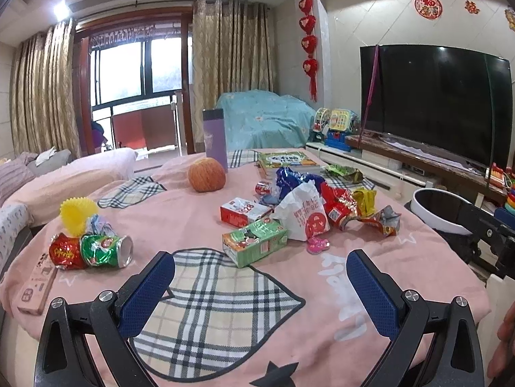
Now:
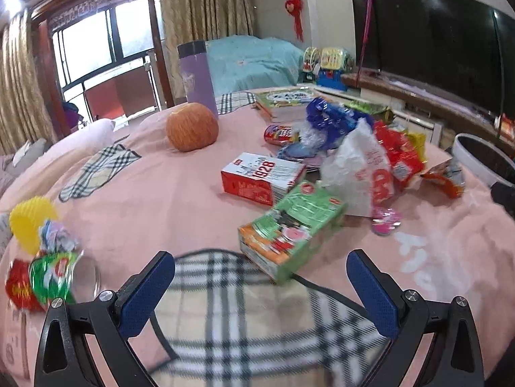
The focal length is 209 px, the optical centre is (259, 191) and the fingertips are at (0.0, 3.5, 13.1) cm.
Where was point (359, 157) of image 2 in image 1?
[297, 203]
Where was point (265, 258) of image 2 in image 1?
[232, 250]
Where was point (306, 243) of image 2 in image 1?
[256, 246]
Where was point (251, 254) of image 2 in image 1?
[228, 251]
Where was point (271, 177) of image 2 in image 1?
[249, 213]
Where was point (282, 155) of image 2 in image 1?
[261, 202]
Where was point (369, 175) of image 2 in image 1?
[303, 214]
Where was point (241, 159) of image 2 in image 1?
[234, 201]
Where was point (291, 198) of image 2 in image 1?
[256, 224]
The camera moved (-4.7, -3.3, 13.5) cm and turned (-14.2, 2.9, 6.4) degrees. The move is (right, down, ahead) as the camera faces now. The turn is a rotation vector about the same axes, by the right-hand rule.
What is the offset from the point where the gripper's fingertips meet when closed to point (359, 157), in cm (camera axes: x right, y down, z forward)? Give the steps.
Match in image 1: (297, 203)
Lens distortion: too large to triangulate
Depth ≈ 16.0 cm
Right of the camera ≈ 8.5 cm
Down from the camera ≈ -2.9 cm
From the fingertips = (right, down, depth) - fingertips = (8.5, -2.9, 16.0) - (0.0, 3.5, 13.1) = (8.5, -6.4, 2.9) cm
Between the fingers? no
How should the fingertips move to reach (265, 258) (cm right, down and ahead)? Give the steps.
Match in image 1: (232, 250)
Lens distortion: small
Without the rotation = (232, 250) rotated by (14.2, -2.9, -6.4) degrees = (226, 200)
Parallax in y = 200 - 258 = -58 px
Pixels from centre = 200 - 191 = 9 px
Depth = (focal length × move down - pixels from centre × move ahead) / parallax = (209 × (-3.3) - 9 × 13.5) / (-58) = (-689.7 - 121.5) / (-58) = -811.2 / (-58) = 14.0 cm
Right of the camera = (x - centre x) × depth / focal length = (265 - 259) × 14.0 / 209 = 0.4 cm
Down from the camera = (y - centre y) × depth / focal length = (258 - 191) × 14.0 / 209 = 4.5 cm
From the fingertips = (right, down, depth) - fingertips = (0.4, 4.5, 14.0) - (0.0, 3.5, 13.1) = (0.4, 1.0, 0.9) cm
Between the fingers? maybe
